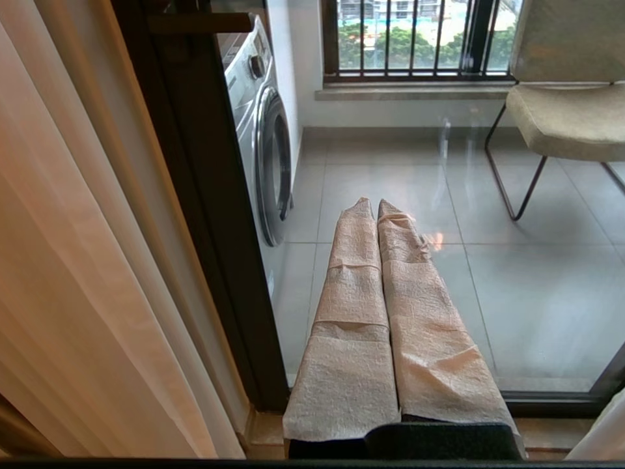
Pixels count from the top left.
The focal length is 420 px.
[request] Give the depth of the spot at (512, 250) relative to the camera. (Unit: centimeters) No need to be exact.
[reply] Approximately 145 cm
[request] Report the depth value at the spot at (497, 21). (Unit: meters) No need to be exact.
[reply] Approximately 1.70 m
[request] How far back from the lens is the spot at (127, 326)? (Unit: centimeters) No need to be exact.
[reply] Approximately 55 cm
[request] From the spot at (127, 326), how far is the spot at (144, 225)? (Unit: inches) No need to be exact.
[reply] Approximately 5 in
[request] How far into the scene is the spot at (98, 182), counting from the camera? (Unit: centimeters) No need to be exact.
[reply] Approximately 48 cm
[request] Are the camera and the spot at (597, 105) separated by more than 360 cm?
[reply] No
